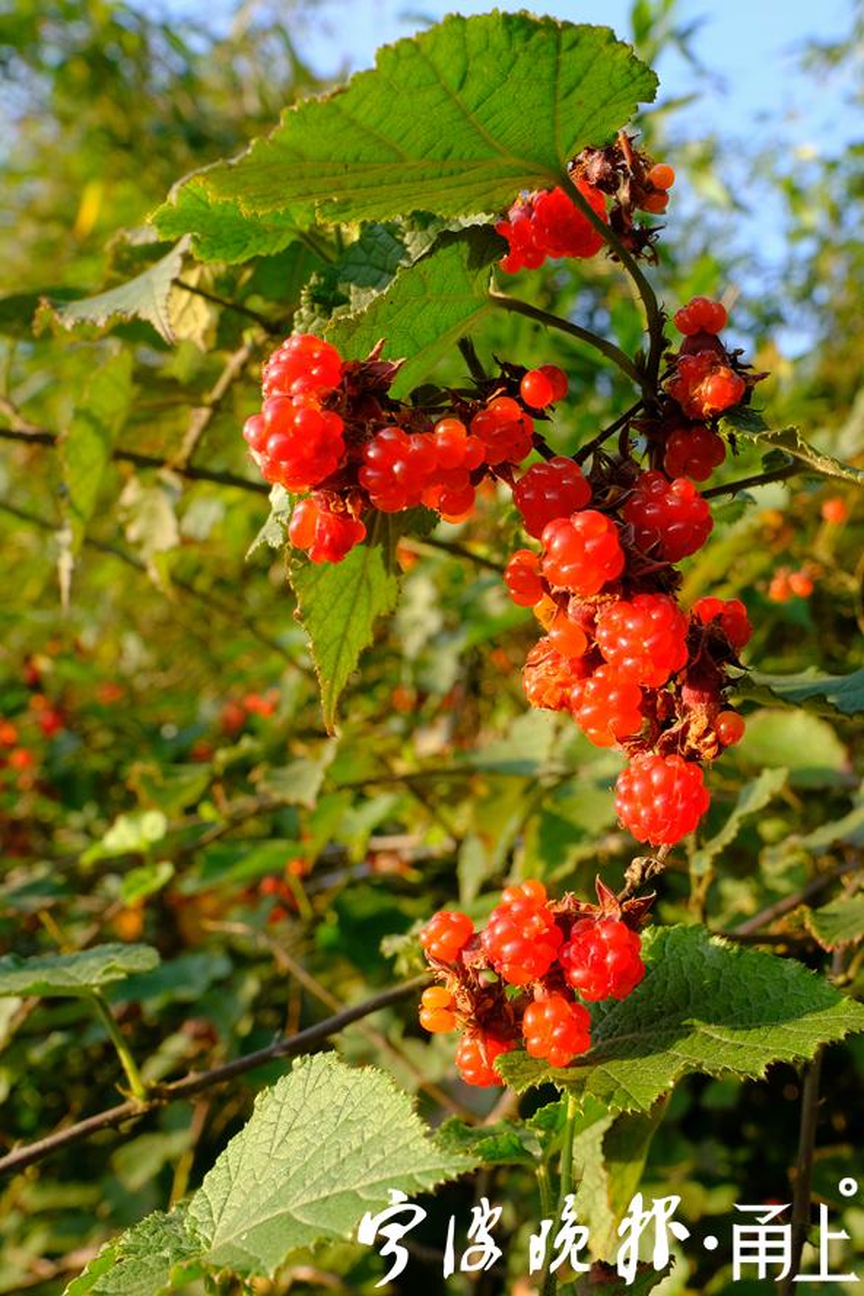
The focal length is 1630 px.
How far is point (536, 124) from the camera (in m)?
0.215
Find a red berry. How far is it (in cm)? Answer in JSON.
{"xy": [521, 934], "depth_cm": 22.4}
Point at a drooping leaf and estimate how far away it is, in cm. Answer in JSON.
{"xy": [435, 127], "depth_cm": 21.1}
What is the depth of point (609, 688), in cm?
21.9
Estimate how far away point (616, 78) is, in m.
0.210
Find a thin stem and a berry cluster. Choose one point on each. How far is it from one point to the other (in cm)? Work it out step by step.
Thin stem: at (638, 280), depth ≈ 22.6 cm
Berry cluster: at (632, 609), depth ≈ 21.4 cm
Difference across the image ≈ 4.6 cm
Depth difference = 22.6 - 21.4 = 1.2 cm
Straight-line distance = √(difference across the image² + depth difference²) = √(4.6² + 1.2²) = 4.8 cm
